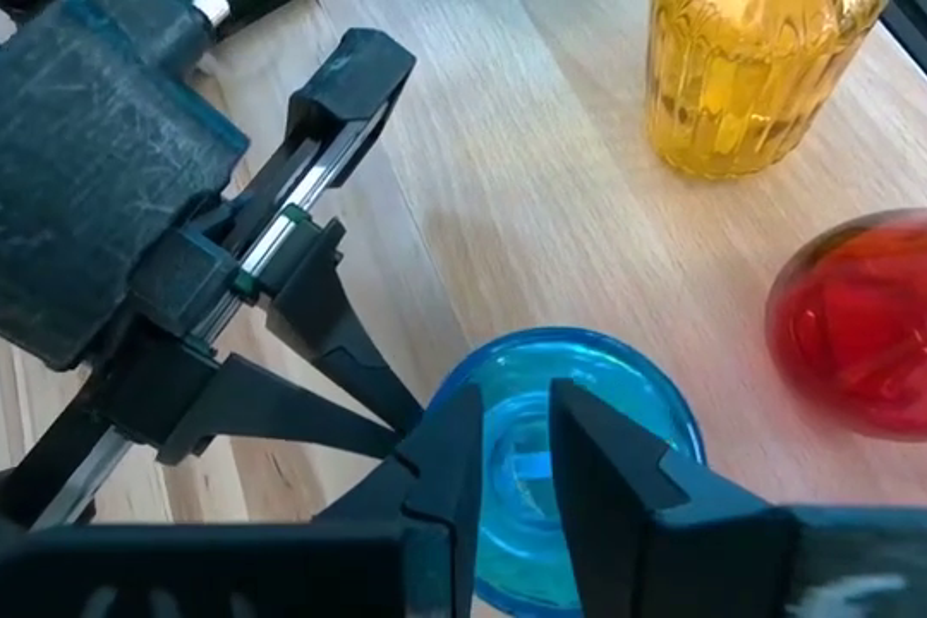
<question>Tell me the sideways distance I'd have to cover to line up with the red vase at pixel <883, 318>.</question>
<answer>3.8in to the right.</answer>
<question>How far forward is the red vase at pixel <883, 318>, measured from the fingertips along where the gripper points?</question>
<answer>About 1.4in.</answer>
